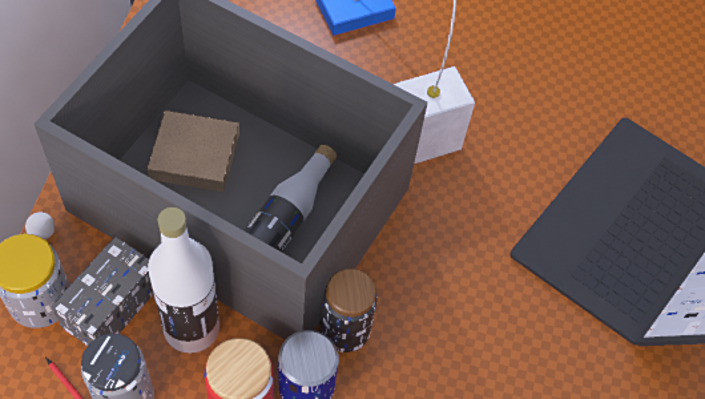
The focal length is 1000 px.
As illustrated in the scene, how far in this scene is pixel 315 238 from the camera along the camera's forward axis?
143.3cm

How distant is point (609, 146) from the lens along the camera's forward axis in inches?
60.49

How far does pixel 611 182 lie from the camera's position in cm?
150.4

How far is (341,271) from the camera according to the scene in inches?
49.84

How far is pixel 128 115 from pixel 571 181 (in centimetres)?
65.8

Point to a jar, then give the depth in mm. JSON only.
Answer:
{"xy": [28, 278], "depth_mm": 1244}

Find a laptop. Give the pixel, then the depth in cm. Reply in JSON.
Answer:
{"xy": [676, 241], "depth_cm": 145.9}

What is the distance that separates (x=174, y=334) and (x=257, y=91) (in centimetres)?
39.3

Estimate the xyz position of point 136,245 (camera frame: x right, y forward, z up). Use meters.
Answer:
(-0.300, 1.384, -0.064)

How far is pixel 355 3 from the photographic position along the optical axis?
162.5 cm

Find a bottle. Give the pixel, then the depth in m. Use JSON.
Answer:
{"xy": [290, 202], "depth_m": 1.392}

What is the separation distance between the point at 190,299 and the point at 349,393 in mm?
266

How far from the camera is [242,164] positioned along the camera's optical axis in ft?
4.881

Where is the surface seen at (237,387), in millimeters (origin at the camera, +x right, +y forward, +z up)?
(-139, 1203, -227)

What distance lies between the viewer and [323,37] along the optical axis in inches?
63.87

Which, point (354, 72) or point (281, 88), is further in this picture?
point (281, 88)

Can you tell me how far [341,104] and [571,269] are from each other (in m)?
0.401

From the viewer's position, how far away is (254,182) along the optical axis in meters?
1.473
